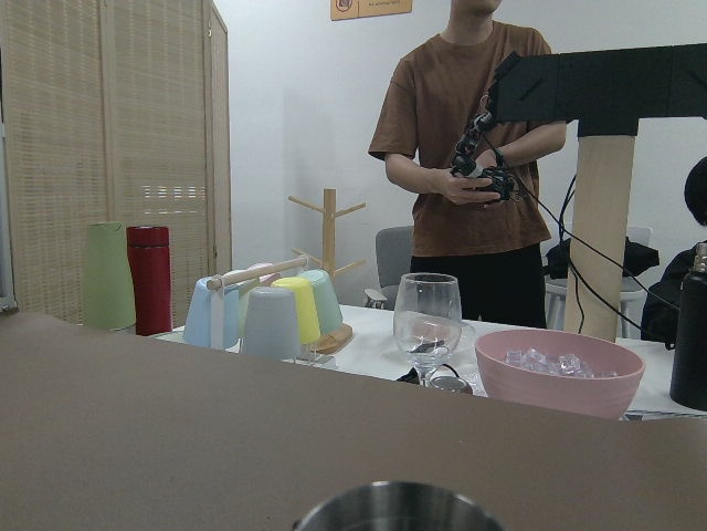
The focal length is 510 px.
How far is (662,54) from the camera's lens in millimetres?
884

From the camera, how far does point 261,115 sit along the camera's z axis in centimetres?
264.8

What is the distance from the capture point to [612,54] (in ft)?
2.999

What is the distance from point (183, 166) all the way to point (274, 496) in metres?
1.616

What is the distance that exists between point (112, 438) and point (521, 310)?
4.173 ft

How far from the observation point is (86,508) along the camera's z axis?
30.1 cm

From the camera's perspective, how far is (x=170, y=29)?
1.663 meters

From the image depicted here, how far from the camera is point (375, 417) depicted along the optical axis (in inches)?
16.84

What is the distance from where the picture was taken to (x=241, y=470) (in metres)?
0.344

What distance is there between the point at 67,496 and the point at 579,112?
3.194 feet

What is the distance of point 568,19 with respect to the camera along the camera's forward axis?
214.0cm

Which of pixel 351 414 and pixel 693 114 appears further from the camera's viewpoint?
pixel 693 114

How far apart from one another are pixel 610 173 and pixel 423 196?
24.74 inches

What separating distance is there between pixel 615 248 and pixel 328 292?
564 mm

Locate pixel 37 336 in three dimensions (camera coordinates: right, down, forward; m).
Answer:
(-0.383, 0.083, 0.620)

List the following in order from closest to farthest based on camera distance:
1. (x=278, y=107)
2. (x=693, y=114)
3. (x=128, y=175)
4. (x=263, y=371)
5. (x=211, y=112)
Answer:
(x=263, y=371) → (x=693, y=114) → (x=128, y=175) → (x=211, y=112) → (x=278, y=107)

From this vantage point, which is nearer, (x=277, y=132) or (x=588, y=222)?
(x=588, y=222)

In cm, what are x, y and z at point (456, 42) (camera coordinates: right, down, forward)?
(27.6, -60.6, 138.0)

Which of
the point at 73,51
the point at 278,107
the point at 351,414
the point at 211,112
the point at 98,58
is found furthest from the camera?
the point at 278,107

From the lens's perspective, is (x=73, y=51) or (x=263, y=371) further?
(x=73, y=51)

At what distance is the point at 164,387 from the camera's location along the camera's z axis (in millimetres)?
484

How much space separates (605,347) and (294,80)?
2239 mm

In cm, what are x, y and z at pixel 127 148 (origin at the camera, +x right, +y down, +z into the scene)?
(-68.5, -36.2, 155.5)
